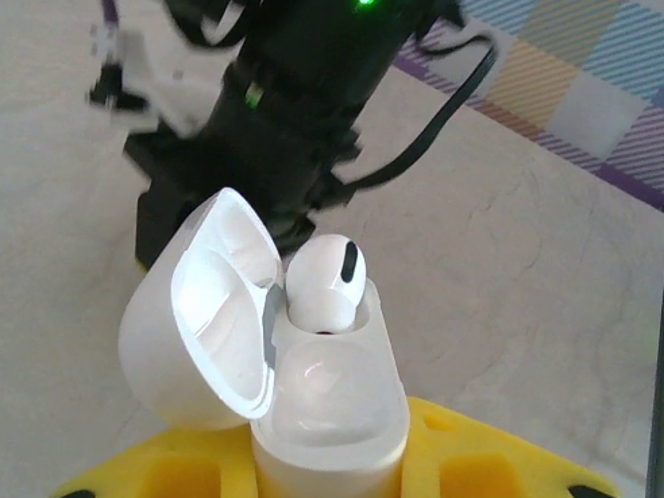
I'm trying to figure out if the spot at pixel [416, 416] or the spot at pixel [24, 285] is closer to the camera. Which?
A: the spot at pixel [24, 285]
B: the spot at pixel [416, 416]
B: the spot at pixel [416, 416]
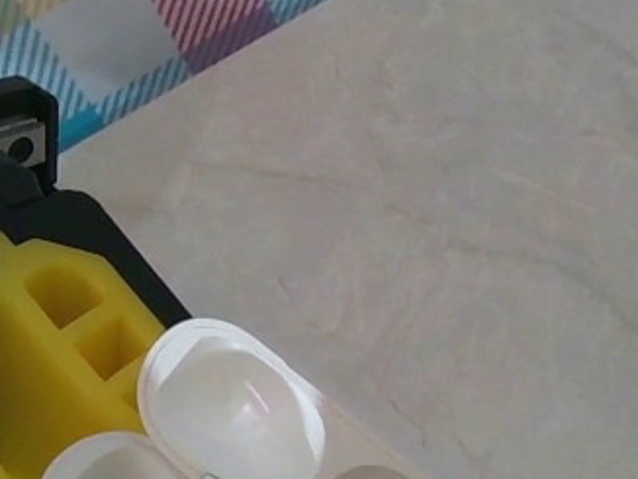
I'm trying to figure out if the spot at pixel [130, 155] or the spot at pixel [75, 264] is closer to the camera. Which?
A: the spot at pixel [130, 155]
B: the spot at pixel [75, 264]
B: the spot at pixel [75, 264]
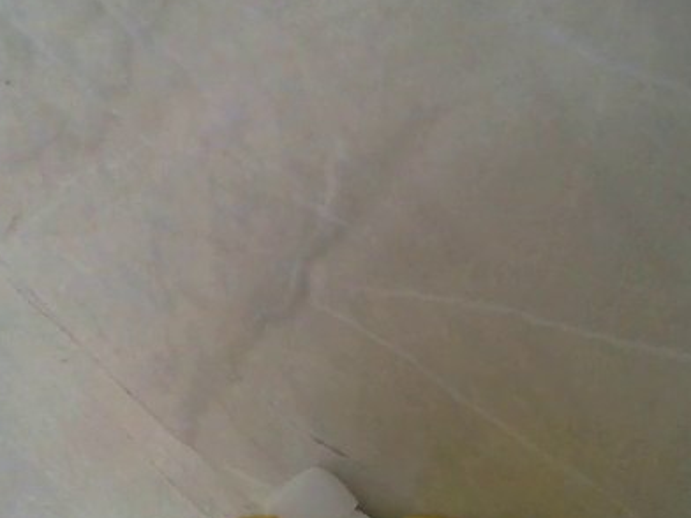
I'm trying to figure out if the spot at pixel [222, 208] or the spot at pixel [482, 53] is closer to the camera. Which?
A: the spot at pixel [482, 53]
B: the spot at pixel [222, 208]
A: the spot at pixel [482, 53]
